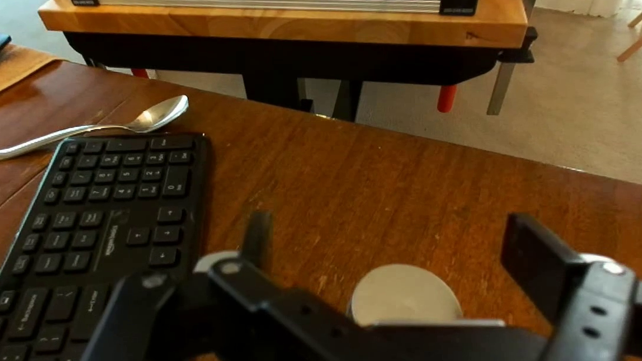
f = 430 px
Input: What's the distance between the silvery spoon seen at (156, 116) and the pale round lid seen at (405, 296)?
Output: That's roughly 33.1 cm.
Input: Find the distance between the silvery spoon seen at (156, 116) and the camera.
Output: 41.7 cm, roughly.
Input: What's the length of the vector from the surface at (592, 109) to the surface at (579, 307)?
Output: That's roughly 177.1 cm.
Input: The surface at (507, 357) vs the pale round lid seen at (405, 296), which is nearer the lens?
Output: the surface at (507, 357)
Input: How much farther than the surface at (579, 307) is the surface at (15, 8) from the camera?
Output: Approximately 229.4 cm.
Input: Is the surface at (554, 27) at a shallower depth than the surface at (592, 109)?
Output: nope
